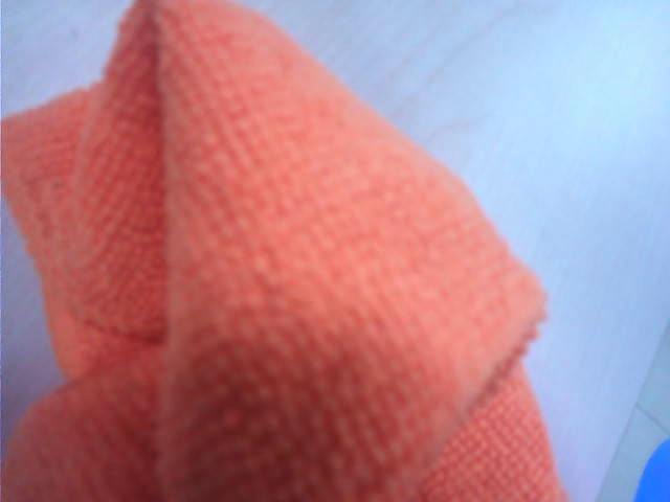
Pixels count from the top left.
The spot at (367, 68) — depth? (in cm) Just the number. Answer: 11.9
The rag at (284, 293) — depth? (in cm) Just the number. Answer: 6.1
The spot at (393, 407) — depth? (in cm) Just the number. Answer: 6.2
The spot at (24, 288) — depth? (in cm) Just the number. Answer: 8.8
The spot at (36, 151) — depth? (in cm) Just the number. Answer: 7.7
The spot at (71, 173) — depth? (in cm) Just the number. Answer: 7.7
